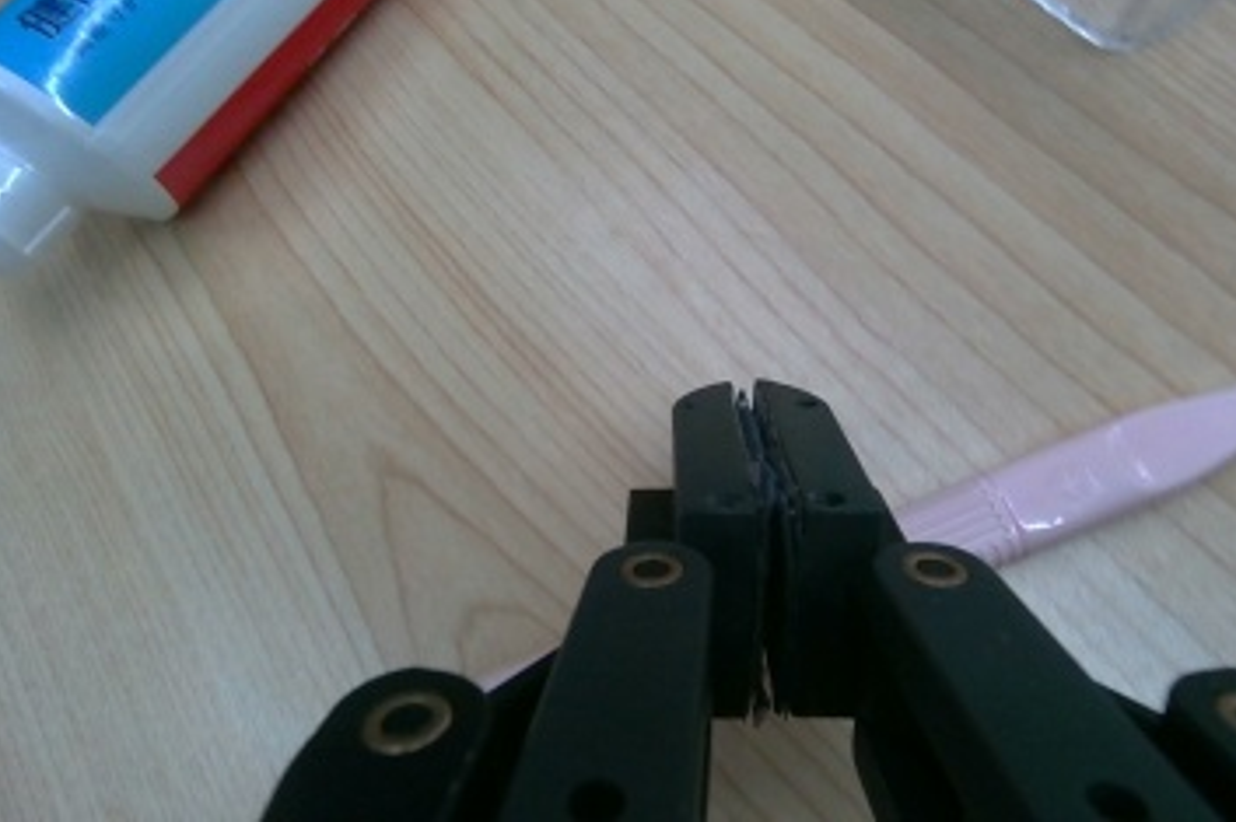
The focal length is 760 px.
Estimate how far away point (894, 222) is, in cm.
12.9
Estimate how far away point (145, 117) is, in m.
0.128
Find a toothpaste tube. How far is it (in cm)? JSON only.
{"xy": [120, 78], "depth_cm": 12.5}
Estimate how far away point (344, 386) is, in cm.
13.1
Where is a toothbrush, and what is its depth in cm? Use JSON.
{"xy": [1010, 512], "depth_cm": 11.0}
